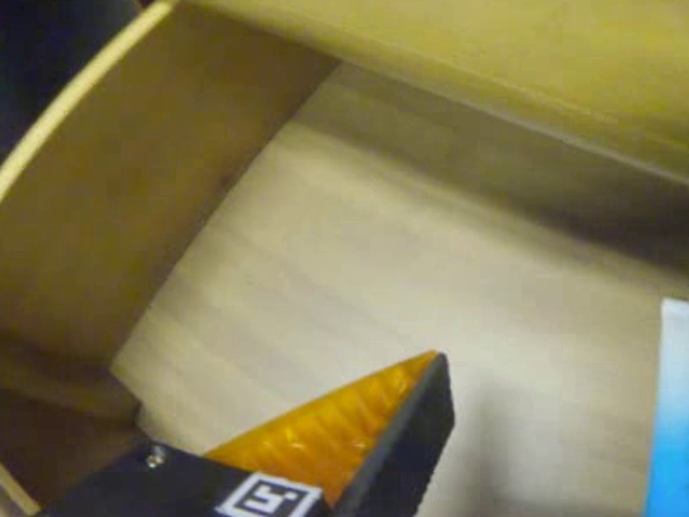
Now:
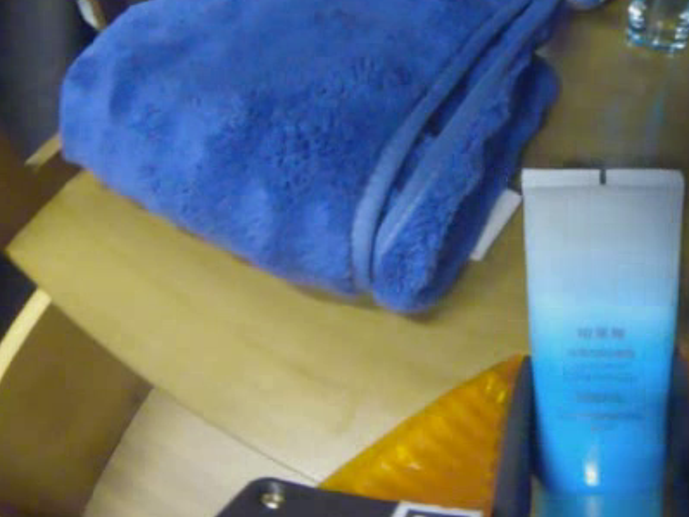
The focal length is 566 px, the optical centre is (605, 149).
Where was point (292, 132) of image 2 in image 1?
out of view
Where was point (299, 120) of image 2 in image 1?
out of view
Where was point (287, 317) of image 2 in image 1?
out of view
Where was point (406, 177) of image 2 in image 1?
out of view
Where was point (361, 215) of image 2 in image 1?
out of view
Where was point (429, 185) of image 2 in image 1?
out of view
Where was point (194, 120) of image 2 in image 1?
out of view
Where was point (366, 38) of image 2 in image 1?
out of view
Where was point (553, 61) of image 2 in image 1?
out of view
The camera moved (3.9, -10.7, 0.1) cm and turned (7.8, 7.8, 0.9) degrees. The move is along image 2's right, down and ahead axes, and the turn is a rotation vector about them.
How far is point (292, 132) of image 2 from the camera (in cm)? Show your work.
Same point in image 1: out of view, so can't triangulate
Depth by eye ≈ 13.9 cm
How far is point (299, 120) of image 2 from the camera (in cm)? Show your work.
Same point in image 1: out of view, so can't triangulate
Depth by eye ≈ 14.2 cm
